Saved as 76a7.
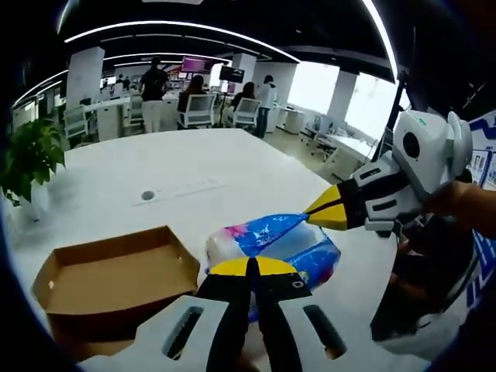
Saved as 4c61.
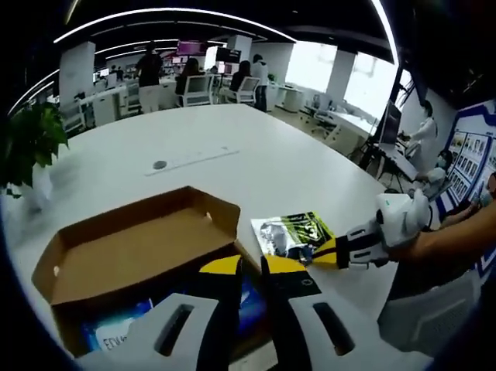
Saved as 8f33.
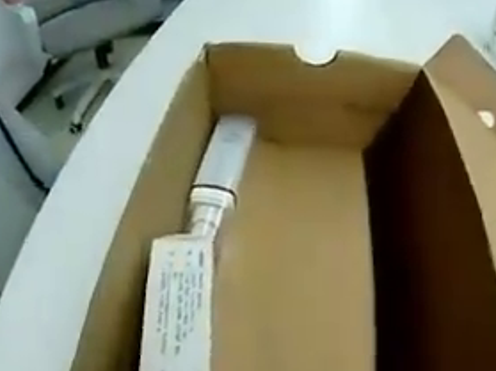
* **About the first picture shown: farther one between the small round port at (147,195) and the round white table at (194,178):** The round white table
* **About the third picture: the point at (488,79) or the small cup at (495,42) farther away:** The small cup at (495,42)
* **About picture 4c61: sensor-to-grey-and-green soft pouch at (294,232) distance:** 30.0 cm
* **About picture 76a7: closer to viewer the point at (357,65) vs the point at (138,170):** The point at (138,170)
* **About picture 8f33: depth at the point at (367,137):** 29.0 cm
